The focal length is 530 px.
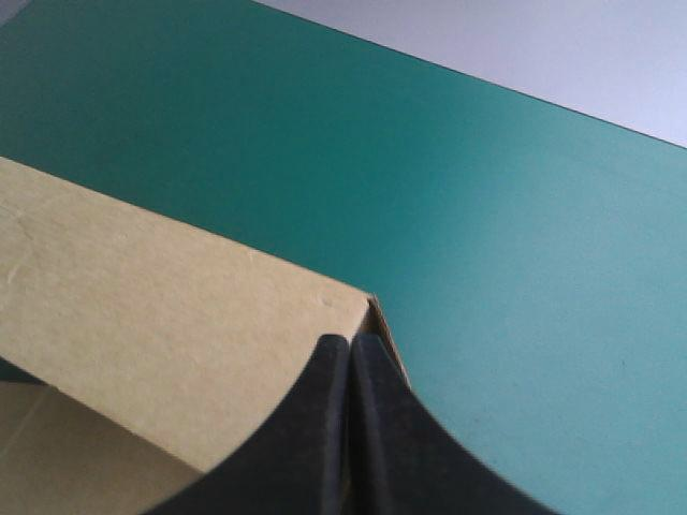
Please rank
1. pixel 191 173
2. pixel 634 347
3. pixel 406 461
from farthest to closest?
1. pixel 191 173
2. pixel 634 347
3. pixel 406 461

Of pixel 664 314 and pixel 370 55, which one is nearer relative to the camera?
pixel 664 314

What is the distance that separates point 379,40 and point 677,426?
0.481 m

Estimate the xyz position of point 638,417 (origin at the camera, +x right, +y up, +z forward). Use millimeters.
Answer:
(209, -131, 379)

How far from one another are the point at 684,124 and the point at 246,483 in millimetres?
571

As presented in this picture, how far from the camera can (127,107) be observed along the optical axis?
24.59 inches

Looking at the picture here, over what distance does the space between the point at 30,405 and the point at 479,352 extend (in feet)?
1.244

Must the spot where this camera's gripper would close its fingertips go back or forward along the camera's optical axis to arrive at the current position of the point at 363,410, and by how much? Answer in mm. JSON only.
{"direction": "back", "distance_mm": 34}

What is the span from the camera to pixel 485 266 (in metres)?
0.461

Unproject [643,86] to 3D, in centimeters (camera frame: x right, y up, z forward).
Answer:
(30.3, 14.7, 53.9)

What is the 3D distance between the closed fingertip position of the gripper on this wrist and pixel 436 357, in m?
0.319

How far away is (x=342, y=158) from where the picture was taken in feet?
1.783

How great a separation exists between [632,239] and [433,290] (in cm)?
17.3

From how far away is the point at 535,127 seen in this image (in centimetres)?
53.1

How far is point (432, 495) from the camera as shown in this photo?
0.206ft

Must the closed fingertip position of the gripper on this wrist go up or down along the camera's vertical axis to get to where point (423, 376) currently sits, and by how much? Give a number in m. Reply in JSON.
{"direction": "down", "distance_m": 0.081}

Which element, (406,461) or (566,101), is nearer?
(406,461)

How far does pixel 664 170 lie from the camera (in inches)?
19.08

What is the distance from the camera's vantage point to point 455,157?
52.5 centimetres

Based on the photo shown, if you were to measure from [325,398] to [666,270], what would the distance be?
43.3 cm

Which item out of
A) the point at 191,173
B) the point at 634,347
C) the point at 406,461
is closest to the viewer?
the point at 406,461

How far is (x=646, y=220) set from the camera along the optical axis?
46.0 centimetres

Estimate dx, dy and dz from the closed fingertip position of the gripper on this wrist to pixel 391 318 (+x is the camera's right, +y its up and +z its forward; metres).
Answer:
(0.040, -0.040, 0.325)

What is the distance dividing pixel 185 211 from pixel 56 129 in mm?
219

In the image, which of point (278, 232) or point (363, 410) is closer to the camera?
point (363, 410)

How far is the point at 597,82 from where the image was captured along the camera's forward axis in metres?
0.549

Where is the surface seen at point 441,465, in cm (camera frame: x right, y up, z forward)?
(1.3, -3.1, 7.1)
